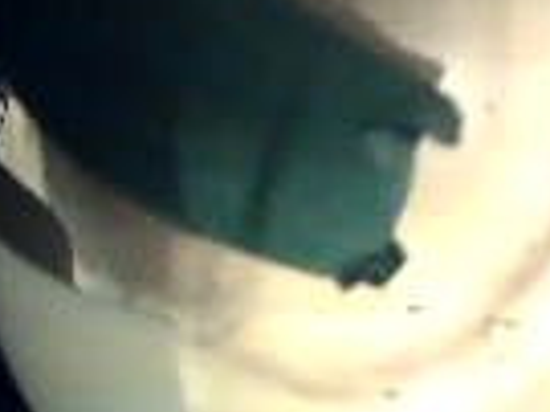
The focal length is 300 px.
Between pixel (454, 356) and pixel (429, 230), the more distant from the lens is pixel (454, 356).
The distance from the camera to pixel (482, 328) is 7.4cm.
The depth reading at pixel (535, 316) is 6.6cm.
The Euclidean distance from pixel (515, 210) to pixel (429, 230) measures 1.9cm.
